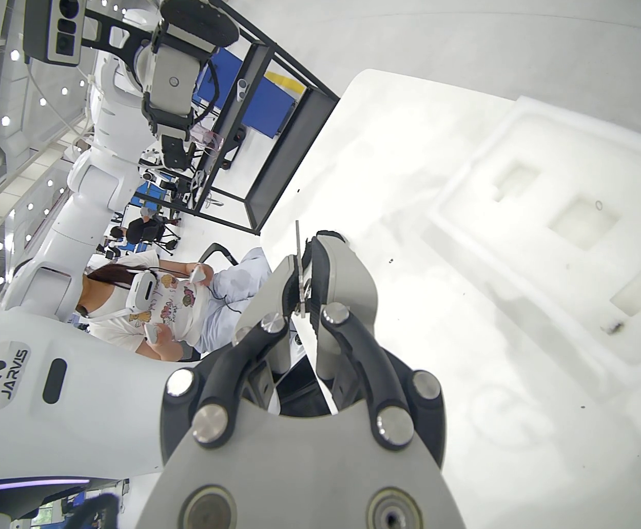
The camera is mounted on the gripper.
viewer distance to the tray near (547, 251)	10.6 inches.
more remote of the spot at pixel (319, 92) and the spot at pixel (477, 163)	The spot at pixel (319, 92).
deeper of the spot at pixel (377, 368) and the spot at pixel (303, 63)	The spot at pixel (303, 63).
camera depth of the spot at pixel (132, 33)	8.7 inches.
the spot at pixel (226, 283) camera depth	42.2 inches.
